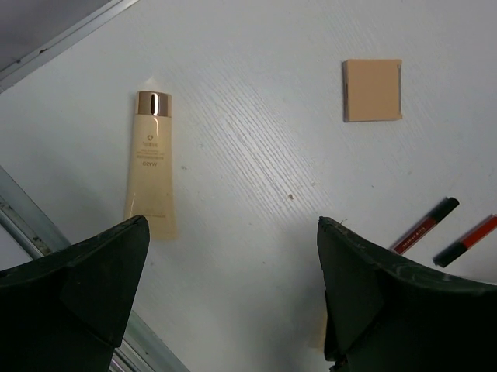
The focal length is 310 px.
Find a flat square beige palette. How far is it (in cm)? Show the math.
Position in the image: (373, 88)
Edges: (371, 59), (372, 120)
Apparent span = √((372 - 371)² + (120 - 59)²) = 61 px
Physical span ≈ 6.7 cm
Depth = focal length · physical span / apparent span = 310 · 6.7 / 61 = 34.0 cm
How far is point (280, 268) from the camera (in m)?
0.343
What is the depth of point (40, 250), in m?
0.298
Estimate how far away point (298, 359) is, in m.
0.357
